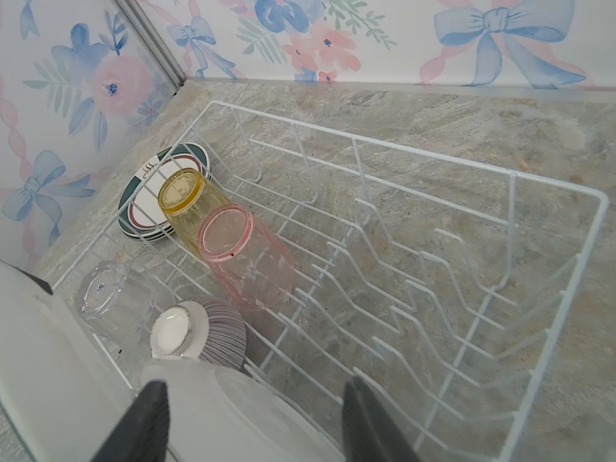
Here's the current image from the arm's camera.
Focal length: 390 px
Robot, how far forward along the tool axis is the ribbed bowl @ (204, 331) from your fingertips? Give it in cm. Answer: 22.7 cm
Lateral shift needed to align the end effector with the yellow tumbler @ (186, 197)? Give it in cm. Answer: Left 7.6 cm
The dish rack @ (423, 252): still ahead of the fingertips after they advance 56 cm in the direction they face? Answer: No
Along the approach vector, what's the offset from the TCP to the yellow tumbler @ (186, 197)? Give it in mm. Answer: 346 mm
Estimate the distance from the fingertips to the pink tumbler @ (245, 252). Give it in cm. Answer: 29.3 cm
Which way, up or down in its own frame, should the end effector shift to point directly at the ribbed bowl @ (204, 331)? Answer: Down
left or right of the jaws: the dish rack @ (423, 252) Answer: Right
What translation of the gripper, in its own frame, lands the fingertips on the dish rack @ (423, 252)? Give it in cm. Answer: Right 17.8 cm, then down 16.0 cm, then forward 26.7 cm
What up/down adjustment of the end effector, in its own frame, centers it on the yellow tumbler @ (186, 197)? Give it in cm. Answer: Down 14.1 cm
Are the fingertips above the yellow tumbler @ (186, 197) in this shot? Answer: No
